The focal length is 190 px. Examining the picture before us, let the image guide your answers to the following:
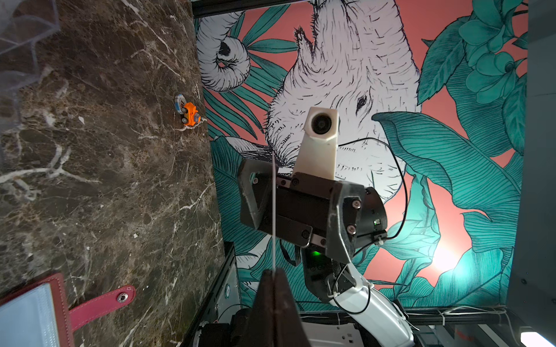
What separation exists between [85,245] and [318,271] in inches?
11.13

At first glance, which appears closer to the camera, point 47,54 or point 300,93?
point 47,54

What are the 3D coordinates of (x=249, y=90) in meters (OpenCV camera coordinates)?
(-0.078, -0.238, 0.634)

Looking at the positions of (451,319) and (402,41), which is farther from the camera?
(451,319)

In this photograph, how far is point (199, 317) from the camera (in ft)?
1.417

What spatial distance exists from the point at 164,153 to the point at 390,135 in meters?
0.631

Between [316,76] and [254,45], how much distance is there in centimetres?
21.4

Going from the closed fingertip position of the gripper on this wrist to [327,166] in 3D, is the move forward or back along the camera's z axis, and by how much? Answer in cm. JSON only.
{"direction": "forward", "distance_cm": 11.9}

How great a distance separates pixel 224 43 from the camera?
62.0 centimetres

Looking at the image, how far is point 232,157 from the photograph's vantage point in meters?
0.669

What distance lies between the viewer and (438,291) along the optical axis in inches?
27.12

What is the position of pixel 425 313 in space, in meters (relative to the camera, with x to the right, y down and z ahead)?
(0.549, 0.490, 0.700)

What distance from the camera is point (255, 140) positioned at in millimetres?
654

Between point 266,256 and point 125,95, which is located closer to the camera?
point 125,95

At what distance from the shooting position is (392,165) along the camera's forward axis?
0.629 m

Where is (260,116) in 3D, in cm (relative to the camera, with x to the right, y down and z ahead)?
(-4.3, -16.1, 64.2)

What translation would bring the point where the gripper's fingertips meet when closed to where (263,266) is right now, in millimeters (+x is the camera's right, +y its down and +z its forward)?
(-35, 290, 629)

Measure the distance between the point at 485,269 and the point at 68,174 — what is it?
108.9 cm

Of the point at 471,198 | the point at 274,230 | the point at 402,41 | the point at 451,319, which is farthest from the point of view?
the point at 451,319

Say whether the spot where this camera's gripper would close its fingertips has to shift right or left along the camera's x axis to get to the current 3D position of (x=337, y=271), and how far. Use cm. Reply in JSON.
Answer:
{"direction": "right", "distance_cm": 9.2}

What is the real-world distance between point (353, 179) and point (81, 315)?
0.654 m

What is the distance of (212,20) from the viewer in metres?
0.613

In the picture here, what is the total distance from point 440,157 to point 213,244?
2.421 ft

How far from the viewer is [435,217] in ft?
2.119

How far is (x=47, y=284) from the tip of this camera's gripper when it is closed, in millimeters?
222

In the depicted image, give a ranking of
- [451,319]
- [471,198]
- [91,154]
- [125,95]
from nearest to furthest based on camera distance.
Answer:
[91,154], [125,95], [471,198], [451,319]

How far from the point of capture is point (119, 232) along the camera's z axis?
0.848 feet
